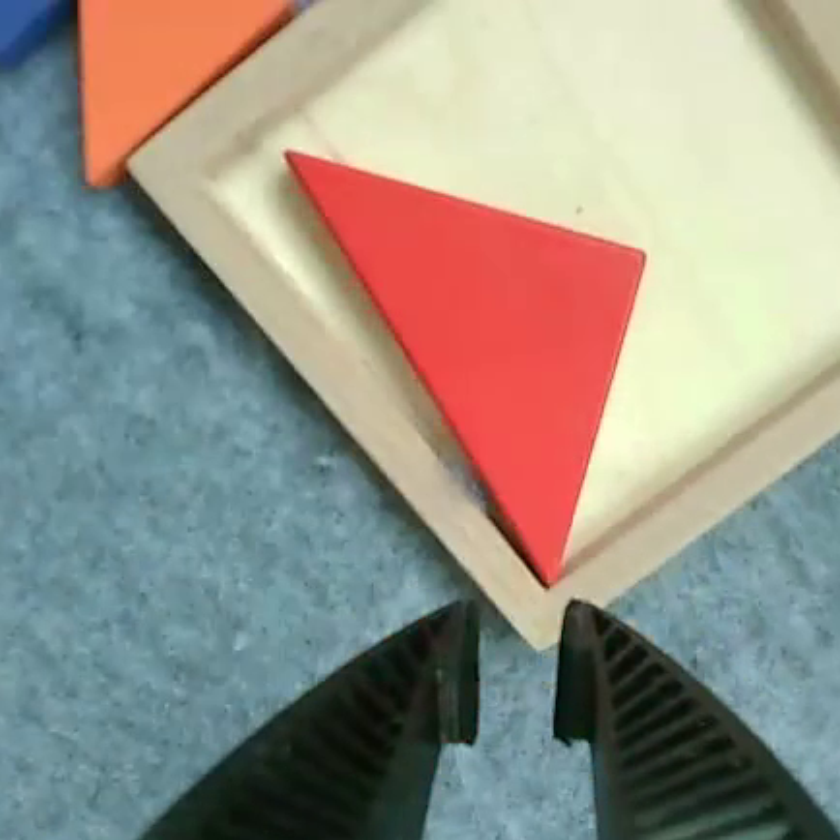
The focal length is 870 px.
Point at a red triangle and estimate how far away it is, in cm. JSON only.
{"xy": [494, 339], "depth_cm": 16.1}
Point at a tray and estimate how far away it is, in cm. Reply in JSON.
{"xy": [782, 432], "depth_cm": 16.8}
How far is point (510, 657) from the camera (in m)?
0.18
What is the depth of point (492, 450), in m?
0.16
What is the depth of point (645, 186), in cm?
16.4
